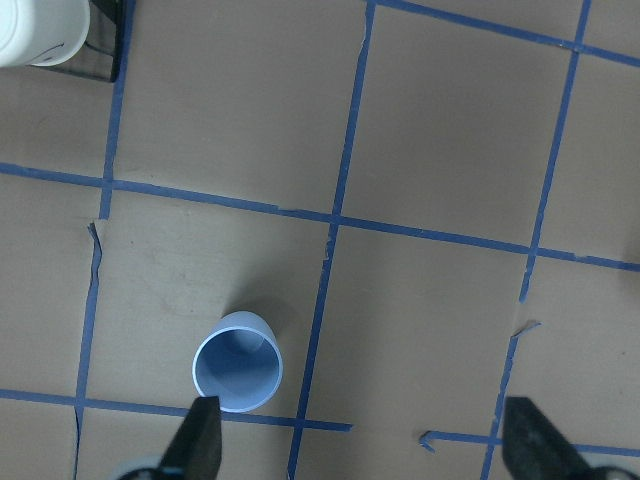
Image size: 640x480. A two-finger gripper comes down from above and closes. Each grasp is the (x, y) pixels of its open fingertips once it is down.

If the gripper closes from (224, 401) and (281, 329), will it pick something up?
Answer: Yes

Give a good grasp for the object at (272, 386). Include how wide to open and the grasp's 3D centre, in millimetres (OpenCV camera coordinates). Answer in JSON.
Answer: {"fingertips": [[191, 353], [286, 361]], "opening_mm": 90, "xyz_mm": [-79, 110, 442]}

